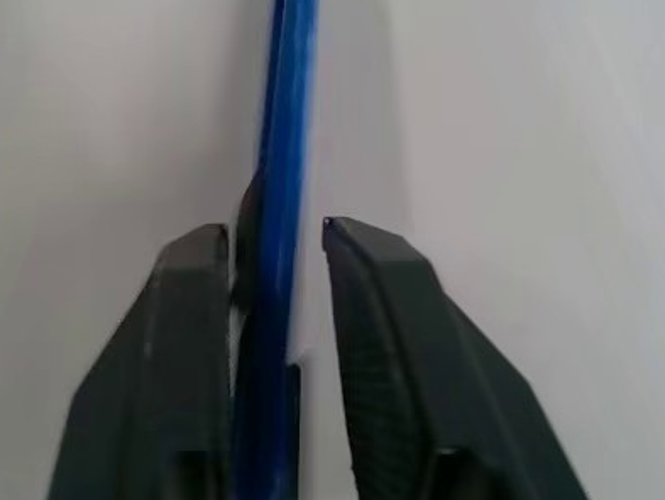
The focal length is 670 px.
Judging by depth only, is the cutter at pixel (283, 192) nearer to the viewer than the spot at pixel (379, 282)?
no

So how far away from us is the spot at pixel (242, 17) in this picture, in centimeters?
11.6

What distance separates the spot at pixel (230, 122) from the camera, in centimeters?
11.1

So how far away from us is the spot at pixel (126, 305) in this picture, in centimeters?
9.6

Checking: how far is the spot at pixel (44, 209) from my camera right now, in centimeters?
9.9

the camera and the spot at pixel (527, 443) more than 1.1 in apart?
yes

